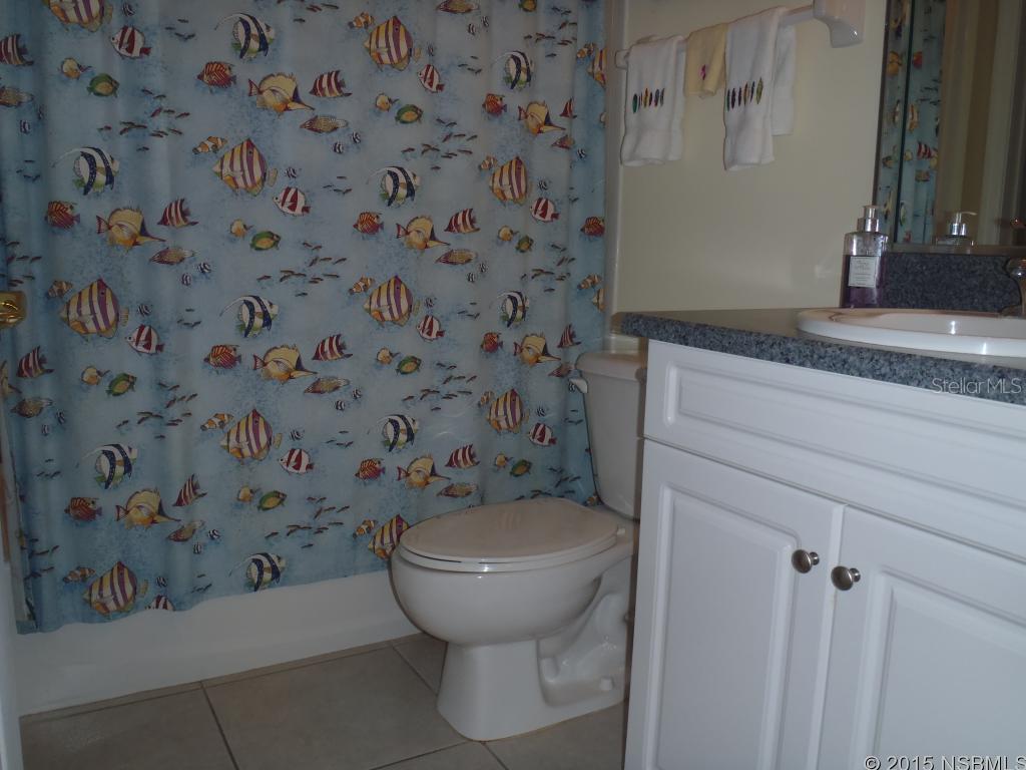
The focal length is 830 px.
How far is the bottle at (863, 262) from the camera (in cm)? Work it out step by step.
Endpoints: (868, 205), (860, 308)
Real size: about 17.4 cm
Apparent size = sqrt((868 - 860)^2 + (308 - 205)^2) = 103 px
Depth = focal length * real size / apparent size = 830 * 17.4 / 103 = 140.2 cm
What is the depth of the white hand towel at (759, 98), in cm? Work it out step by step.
Endpoints: (761, 12), (756, 166)
Real size: about 31.1 cm
Apparent size = sqrt((761 - 756)^2 + (166 - 12)^2) = 154 px
Depth = focal length * real size / apparent size = 830 * 31.1 / 154 = 167.6 cm
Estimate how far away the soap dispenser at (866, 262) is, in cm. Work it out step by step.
Endpoints: (868, 205), (860, 308)
Real size: about 17.4 cm
Apparent size = sqrt((868 - 860)^2 + (308 - 205)^2) = 103 px
Depth = focal length * real size / apparent size = 830 * 17.4 / 103 = 140.2 cm
